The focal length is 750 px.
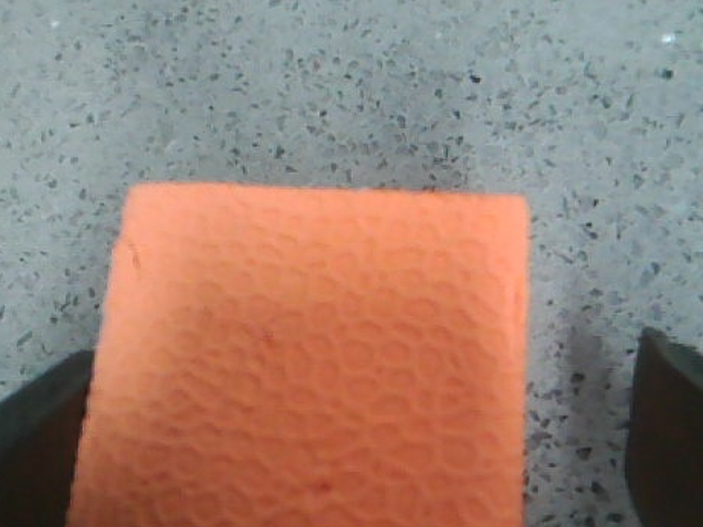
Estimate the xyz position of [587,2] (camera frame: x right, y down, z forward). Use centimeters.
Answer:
(5.5, -6.1, 17.0)

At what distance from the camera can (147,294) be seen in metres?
0.108

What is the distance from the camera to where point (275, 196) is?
0.351ft

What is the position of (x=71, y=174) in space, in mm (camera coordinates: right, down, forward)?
(-69, -22, 188)

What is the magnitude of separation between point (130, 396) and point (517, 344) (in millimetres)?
52

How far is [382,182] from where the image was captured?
170 millimetres

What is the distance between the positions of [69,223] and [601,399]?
0.128 metres

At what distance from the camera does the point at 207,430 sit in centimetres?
10.1

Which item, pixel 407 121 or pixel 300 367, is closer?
pixel 300 367

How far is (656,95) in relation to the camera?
16.2 cm

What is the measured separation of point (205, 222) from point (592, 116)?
9.6cm

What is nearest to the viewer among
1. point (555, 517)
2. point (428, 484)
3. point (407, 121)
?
point (428, 484)

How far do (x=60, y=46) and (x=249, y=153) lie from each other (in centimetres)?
6.4

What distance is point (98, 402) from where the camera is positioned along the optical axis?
0.105 m

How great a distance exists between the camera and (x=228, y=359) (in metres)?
0.103

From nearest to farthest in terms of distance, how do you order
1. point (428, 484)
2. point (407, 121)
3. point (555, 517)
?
point (428, 484) → point (555, 517) → point (407, 121)

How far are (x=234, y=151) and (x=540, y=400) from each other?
0.296 ft

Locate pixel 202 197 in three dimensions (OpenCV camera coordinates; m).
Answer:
(-0.022, -0.010, 0.110)

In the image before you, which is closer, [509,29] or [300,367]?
[300,367]

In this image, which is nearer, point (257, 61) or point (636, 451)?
point (636, 451)

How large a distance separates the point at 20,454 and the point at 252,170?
10.5cm

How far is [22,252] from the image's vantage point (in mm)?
186

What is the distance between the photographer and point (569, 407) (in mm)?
151
